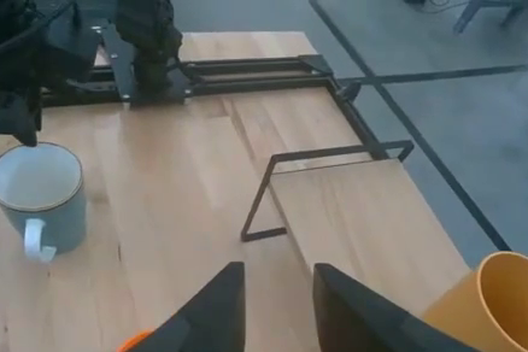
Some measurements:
Determine the lateral and vertical displacement of the end effector required to align it with the orange cup seen at <509, 311> in the end effector's frame. Right: 208 millimetres, then down: 136 millimetres
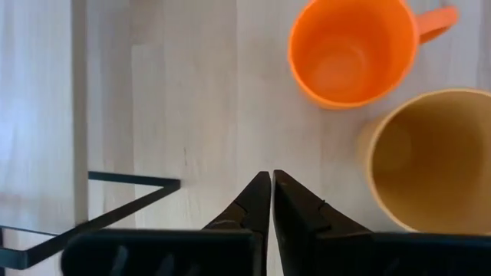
Determine the lateral and vertical displacement of the end effector required to align it with the orange cup seen at <357, 37> in the end effector's frame. Right: 94 millimetres, then up: 67 millimetres
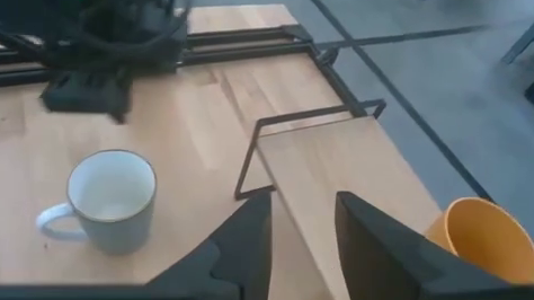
Determine the lateral and vertical displacement of the end effector required to align it with the orange cup in the end effector's frame. Right: 173 millimetres, then down: 136 millimetres
